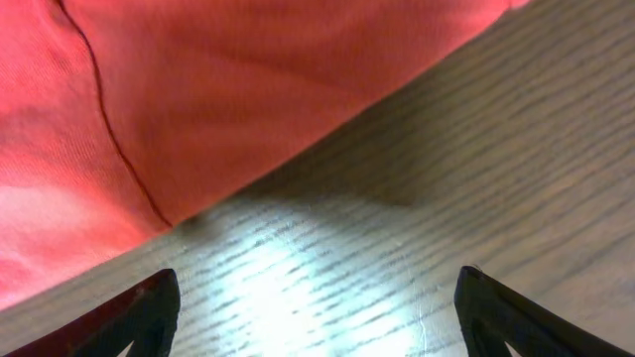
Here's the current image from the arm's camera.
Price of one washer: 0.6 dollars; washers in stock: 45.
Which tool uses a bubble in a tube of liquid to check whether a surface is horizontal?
A spirit level.

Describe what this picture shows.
A red cloth with a dark seam lies on a greyish wood-grain surface, with two dark gripper fingertips at the bottom edge of the view.

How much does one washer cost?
One washer costs 0.6 dollars.

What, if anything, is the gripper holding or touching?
The gripper isn't holding anything; its fingers are apart with nothing between them.

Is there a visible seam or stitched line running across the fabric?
Yes, there is.

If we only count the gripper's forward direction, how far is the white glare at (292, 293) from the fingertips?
2.4 cm along the approach axis.

